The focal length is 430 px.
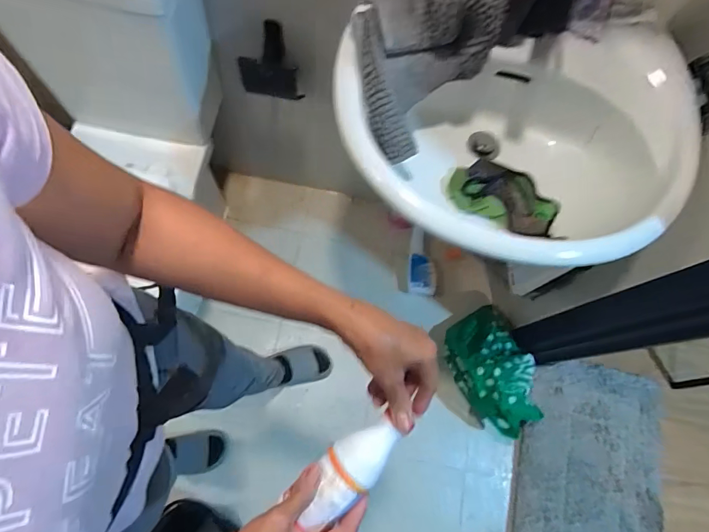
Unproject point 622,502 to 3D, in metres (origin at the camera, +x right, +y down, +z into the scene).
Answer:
(0.717, 0.635, 1.150)

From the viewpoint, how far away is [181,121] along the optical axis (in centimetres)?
106.7

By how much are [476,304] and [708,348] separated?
734 mm

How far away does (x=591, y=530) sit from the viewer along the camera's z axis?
3.705 feet

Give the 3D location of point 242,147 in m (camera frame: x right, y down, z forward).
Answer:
(-0.311, -0.326, 1.177)

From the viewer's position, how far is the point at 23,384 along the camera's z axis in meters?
0.172

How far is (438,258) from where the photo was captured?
1.422m

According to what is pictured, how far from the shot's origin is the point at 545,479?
45.84 inches

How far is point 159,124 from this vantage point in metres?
1.067

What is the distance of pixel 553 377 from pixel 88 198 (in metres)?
1.304

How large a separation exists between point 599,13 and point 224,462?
1232mm

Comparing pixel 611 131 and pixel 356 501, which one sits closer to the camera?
pixel 356 501

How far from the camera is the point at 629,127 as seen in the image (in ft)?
2.234

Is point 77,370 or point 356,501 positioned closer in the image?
point 77,370

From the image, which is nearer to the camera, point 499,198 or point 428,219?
point 428,219

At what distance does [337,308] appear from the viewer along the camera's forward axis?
13.73 inches

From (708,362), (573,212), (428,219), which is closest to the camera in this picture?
(428,219)

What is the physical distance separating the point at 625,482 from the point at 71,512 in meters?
1.382

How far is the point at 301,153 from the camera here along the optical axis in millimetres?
1172

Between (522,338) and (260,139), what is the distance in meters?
0.877

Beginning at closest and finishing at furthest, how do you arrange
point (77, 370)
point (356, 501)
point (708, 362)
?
point (77, 370), point (356, 501), point (708, 362)

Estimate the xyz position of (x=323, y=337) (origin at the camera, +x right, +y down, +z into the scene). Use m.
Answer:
(-0.095, 0.215, 1.270)

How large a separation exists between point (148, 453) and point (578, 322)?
0.880 meters
